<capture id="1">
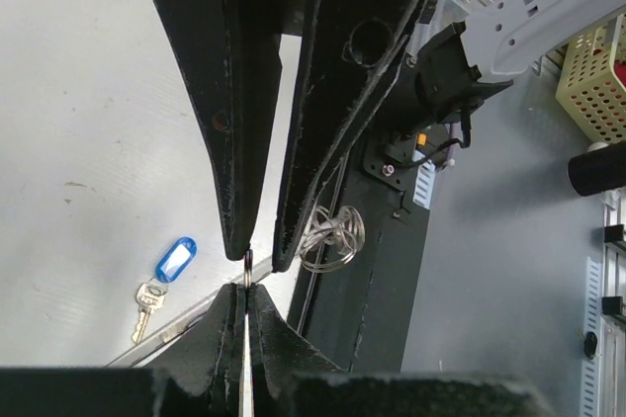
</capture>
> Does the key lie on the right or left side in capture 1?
Left.
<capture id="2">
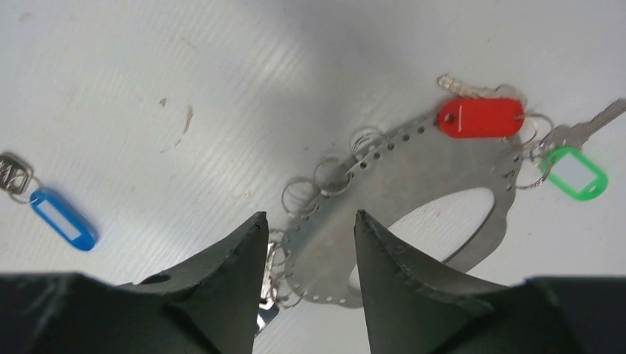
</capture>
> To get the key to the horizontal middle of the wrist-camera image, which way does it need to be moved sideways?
Left.
